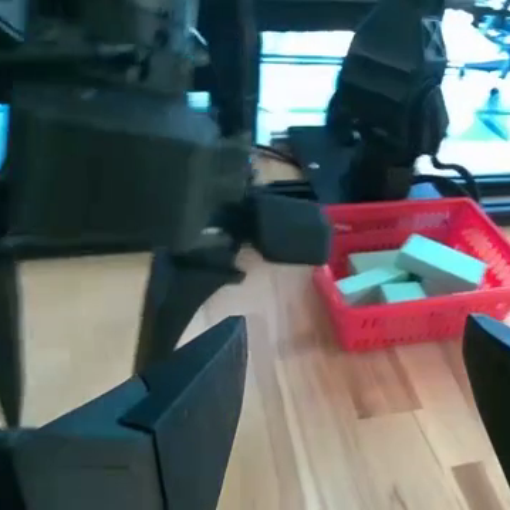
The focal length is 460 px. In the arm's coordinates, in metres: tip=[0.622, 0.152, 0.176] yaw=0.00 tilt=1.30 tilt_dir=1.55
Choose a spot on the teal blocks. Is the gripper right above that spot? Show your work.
Teal blocks: at (414, 269)
Going straight down, the gripper lands: below the picture
Offset right in the picture ≈ 0.069 m
Offset up in the picture ≈ 0.197 m
Picture right, in the arm's axes = (cos(yaw), sin(yaw)) = (cos(0.00), sin(0.00)) = (1.000, 0.000)
Picture up, in the arm's axes = (-sin(yaw), cos(yaw)) = (0.000, 1.000)
Move = offset right × picture right + offset up × picture up = 0.069 × (1.000, 0.000) + 0.197 × (0.000, 1.000) = (0.069, 0.197) m
Target = tip + move = (0.622, 0.152) + (0.069, 0.197) = (0.691, 0.349) m
Length of the move = √(0.069² + 0.197²) = 0.209 m
Lined up (within 0.02 m)? 0.209 ≥ 0.02, so no
